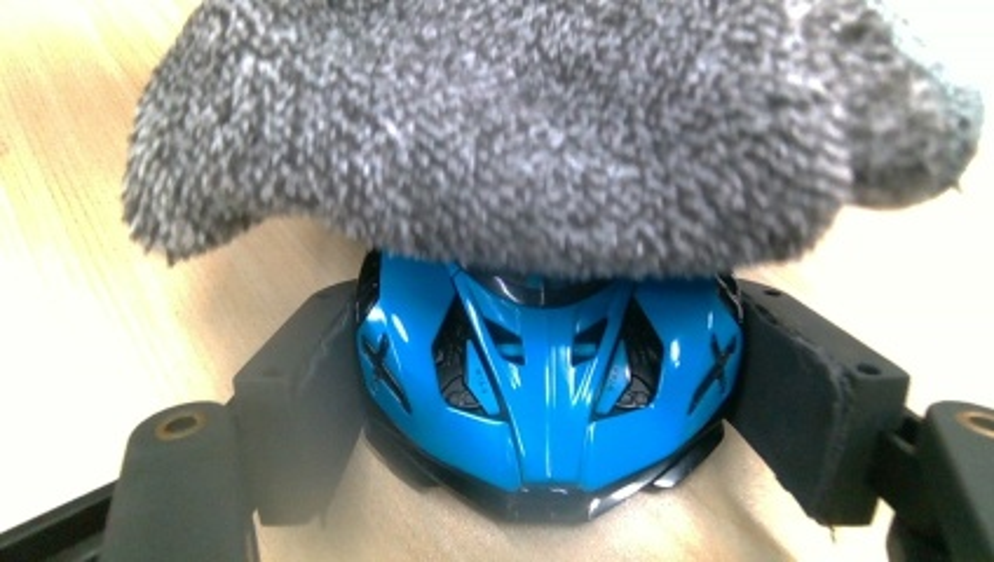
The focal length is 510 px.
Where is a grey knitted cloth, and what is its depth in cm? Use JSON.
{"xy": [554, 136], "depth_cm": 6.9}
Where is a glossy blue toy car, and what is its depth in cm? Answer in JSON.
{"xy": [549, 382], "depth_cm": 7.1}
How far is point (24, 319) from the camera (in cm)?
11.5
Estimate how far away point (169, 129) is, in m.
0.067
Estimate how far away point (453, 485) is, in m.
0.072
